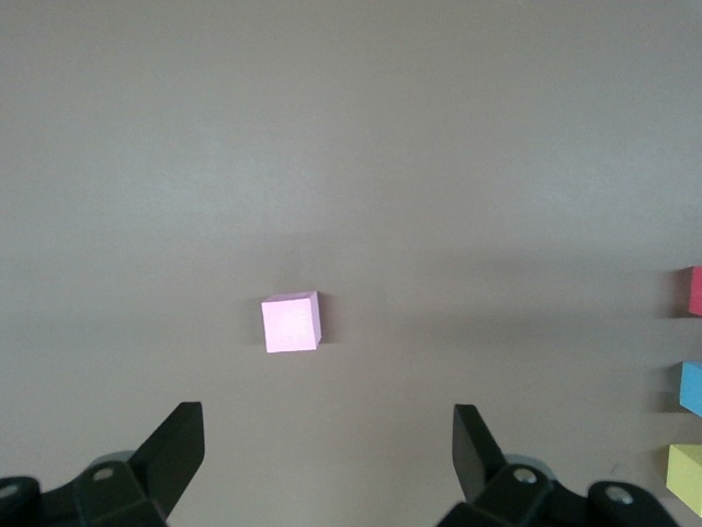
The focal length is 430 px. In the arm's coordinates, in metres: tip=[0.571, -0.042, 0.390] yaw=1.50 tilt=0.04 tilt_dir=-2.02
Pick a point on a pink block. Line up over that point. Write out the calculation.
Pink block: at (291, 315)
Where the gripper would land: (358, 293)
Error right in the picture ≈ -0.079 m
Error up in the picture ≈ -0.018 m
Picture right, in the arm's axes = (cos(yaw), sin(yaw)) = (cos(1.50), sin(1.50)) = (0.071, 0.997)
Picture up, in the arm's axes = (-sin(yaw), cos(yaw)) = (-0.997, 0.071)
Move = error right × picture right + error up × picture up = -0.079 × (0.071, 0.997) + (-0.018) × (-0.997, 0.071) = (0.012, -0.080) m
Goal = tip + move = (0.571, -0.042) + (0.012, -0.080) = (0.583, -0.122) m
Length of the move = √(0.012² + (-0.080)²) = 0.081 m
Lined up before moving (within 0.02 m)? 0.081 ≥ 0.02, so no
